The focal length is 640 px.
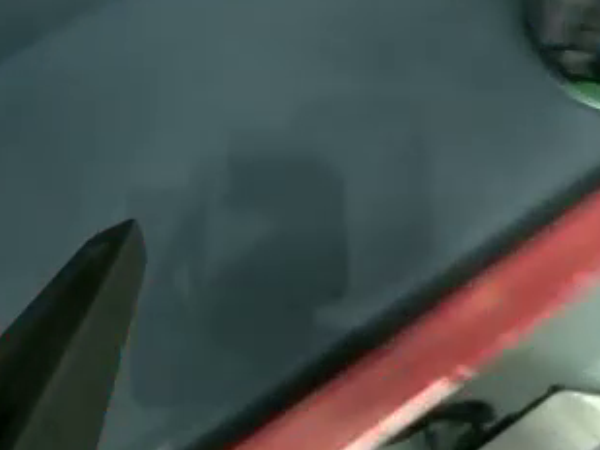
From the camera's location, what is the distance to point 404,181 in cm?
20.0

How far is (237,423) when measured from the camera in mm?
177

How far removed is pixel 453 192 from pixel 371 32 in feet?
0.212

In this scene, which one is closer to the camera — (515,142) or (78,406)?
(78,406)

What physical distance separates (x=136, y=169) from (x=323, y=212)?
0.200 feet

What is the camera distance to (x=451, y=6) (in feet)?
0.728

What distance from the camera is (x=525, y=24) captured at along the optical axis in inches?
8.57

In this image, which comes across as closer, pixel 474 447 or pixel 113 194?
pixel 113 194

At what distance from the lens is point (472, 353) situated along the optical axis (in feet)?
0.641

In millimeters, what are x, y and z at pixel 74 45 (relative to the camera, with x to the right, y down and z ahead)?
(-76, -60, 226)

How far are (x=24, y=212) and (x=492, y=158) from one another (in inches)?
5.83

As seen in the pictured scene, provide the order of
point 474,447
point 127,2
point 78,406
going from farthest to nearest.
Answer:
point 474,447, point 127,2, point 78,406

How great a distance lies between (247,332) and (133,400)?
0.123 ft

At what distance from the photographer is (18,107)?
21.9 centimetres

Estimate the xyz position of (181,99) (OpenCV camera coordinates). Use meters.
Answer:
(-0.038, -0.041, 0.216)

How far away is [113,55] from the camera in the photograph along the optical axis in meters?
0.223

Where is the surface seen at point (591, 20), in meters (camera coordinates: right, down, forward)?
(0.082, -0.057, 0.176)

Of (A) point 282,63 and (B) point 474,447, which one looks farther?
(B) point 474,447

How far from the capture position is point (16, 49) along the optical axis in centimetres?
22.7

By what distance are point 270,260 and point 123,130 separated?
0.066m

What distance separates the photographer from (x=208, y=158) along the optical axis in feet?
0.680

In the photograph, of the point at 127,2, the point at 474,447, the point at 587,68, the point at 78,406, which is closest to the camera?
the point at 78,406

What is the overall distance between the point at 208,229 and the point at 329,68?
0.223ft
